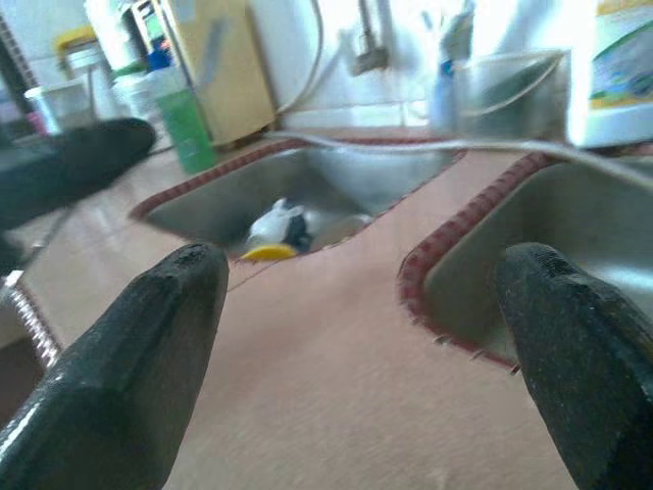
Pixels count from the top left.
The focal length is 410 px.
Operator: Need depth of the spot at (179, 112) from the camera. Spell it out.
Robot: sixty-six centimetres
Operator: What's the range from the camera to the spot at (251, 39)? Spell it out.
Robot: seventy-seven centimetres
Operator: What's the distance to the spot at (406, 280) from the camera position? Spell it out.
Robot: twenty-eight centimetres
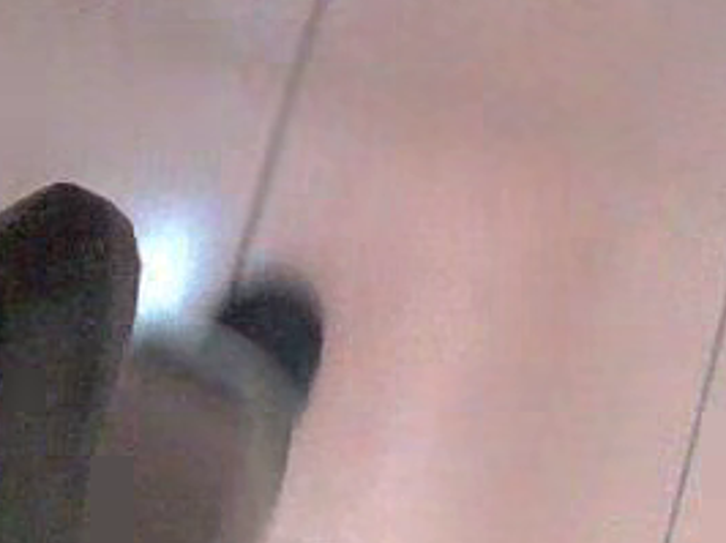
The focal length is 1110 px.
Operator: Need depth of the spot at (143, 102) from the camera. Spell it out.
Robot: sixty-three centimetres
Operator: What's the range from the camera to the spot at (408, 500)? Spell it out.
Robot: sixty-six centimetres
Operator: What's the distance to the spot at (563, 31) from the camera position? Spell it out.
Robot: sixty-five centimetres
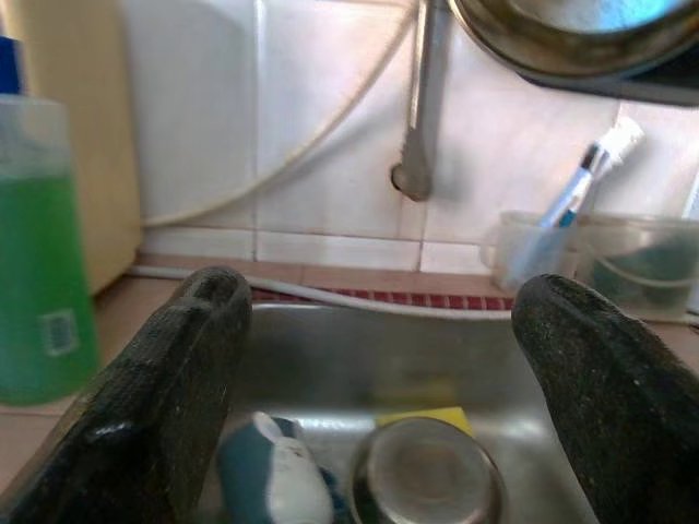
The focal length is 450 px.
Operator: Need depth of the spot at (233, 153) from the camera. Spell it out.
Robot: forty-four centimetres
Operator: What's the range from the camera to the spot at (567, 356)? Spell it out.
Robot: eight centimetres
Operator: What's the distance to the spot at (450, 161) from the camera position? Spell it out.
Robot: forty-six centimetres
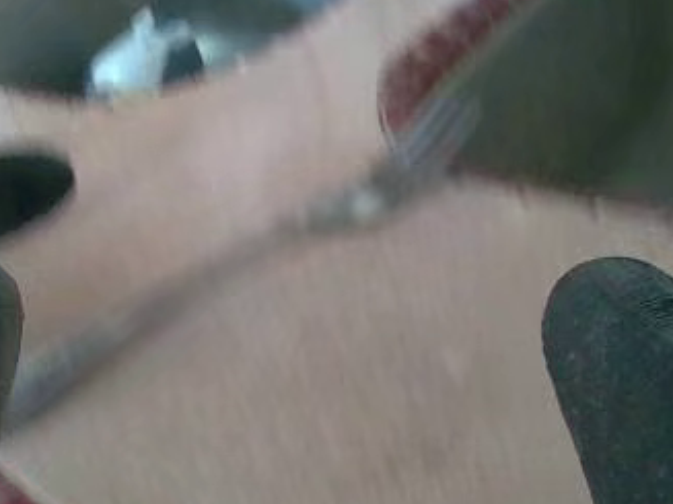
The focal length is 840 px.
Operator: Need depth of the spot at (282, 324) from the camera. Spell it out.
Robot: twenty-one centimetres
Operator: What's the range from the camera to the spot at (186, 274)? Spell it out.
Robot: twenty-four centimetres
Operator: What's the distance to the spot at (217, 184) from the camera position? Spell it out.
Robot: twenty-eight centimetres
